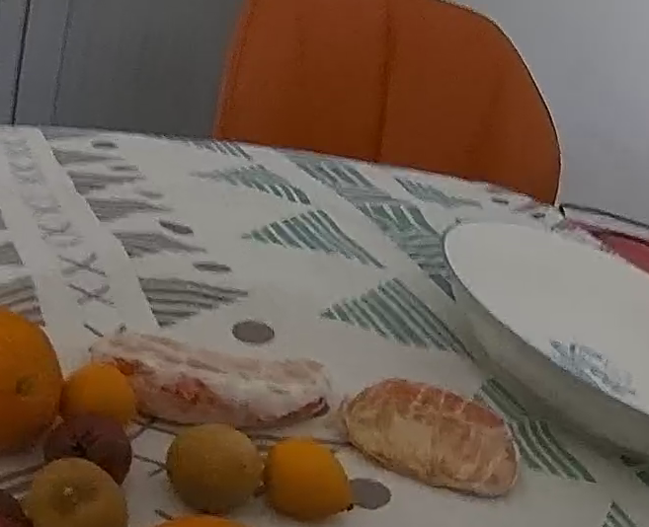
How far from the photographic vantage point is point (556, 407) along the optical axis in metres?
0.295

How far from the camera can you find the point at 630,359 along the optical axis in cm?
39.3

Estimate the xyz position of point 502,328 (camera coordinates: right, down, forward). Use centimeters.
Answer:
(7.4, 2.5, 29.9)

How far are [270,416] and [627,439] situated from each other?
0.497 feet

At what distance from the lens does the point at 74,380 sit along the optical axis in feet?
0.698

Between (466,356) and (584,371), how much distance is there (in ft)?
0.234

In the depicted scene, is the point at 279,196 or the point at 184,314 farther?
the point at 279,196

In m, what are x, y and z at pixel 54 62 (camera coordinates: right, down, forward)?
(-0.592, -0.475, 1.556)

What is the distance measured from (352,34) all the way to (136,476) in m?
0.723

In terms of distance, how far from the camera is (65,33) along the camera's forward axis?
153.7cm

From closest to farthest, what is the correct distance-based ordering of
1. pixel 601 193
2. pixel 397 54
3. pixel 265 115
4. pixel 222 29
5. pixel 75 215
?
pixel 75 215, pixel 265 115, pixel 397 54, pixel 601 193, pixel 222 29

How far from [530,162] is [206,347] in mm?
725

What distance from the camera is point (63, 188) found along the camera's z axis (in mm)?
390

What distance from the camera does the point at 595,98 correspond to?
1.196 m

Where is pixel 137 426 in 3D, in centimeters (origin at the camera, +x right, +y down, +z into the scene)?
(-6.1, 5.3, 23.1)

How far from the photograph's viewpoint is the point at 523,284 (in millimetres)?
407

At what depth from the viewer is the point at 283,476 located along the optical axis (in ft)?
0.691

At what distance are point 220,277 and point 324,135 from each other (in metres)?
0.519

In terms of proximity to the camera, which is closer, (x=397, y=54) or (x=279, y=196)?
(x=279, y=196)

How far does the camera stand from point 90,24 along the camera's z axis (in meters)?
1.555

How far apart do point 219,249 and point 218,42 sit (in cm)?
145.5

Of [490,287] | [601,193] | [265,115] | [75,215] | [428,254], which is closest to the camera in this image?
[75,215]
